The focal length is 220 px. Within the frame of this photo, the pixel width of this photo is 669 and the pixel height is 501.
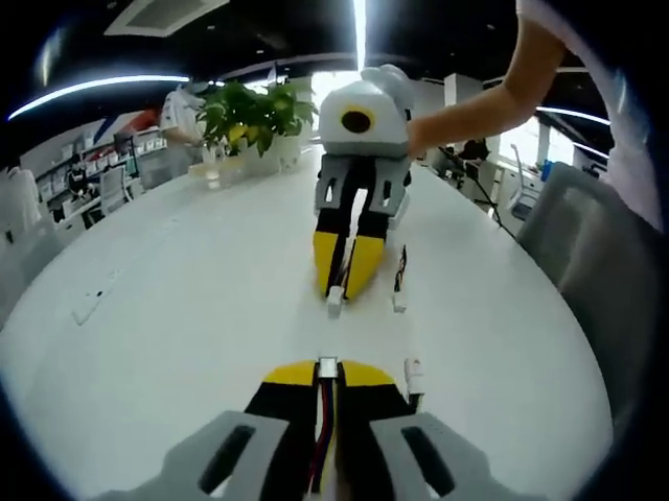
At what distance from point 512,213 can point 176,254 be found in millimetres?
2004

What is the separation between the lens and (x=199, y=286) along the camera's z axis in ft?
0.62

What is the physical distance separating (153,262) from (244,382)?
0.23 metres

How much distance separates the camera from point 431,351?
0.426 ft

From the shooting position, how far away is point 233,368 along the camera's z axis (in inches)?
4.70

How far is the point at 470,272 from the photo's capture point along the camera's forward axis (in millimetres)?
201

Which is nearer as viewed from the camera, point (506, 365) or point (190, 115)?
point (506, 365)

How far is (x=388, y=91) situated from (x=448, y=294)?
0.18 metres

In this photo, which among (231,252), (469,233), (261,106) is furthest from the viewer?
(261,106)

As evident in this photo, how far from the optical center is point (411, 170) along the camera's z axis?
2.233 ft

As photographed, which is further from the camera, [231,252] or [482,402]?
[231,252]

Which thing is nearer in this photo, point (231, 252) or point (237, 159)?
point (231, 252)

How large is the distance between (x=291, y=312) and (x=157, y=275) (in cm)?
18.1

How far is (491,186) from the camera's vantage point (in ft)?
9.32

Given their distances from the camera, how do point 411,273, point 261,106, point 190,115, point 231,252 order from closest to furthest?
point 411,273 < point 231,252 < point 261,106 < point 190,115

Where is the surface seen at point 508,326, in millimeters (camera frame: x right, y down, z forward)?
(149, 58, 137)

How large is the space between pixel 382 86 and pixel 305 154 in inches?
38.30

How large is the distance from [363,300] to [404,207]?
0.08 m

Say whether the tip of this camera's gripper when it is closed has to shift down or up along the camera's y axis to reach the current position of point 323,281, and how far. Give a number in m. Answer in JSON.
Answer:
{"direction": "up", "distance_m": 0.033}

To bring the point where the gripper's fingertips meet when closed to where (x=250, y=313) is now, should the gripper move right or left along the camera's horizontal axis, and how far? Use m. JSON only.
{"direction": "left", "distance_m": 0.062}

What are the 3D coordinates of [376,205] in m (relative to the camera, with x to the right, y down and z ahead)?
(0.035, -0.042, 0.168)

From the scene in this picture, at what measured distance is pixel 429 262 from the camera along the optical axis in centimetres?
21.8

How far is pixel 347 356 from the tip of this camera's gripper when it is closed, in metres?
0.02

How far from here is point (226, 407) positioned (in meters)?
0.10

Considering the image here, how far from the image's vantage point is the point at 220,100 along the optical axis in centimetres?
44.9

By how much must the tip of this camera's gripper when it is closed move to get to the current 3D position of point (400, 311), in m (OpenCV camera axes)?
(0.055, -0.009, 0.039)

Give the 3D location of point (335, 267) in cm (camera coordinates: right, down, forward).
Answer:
(0.2, 0.7, 16.8)
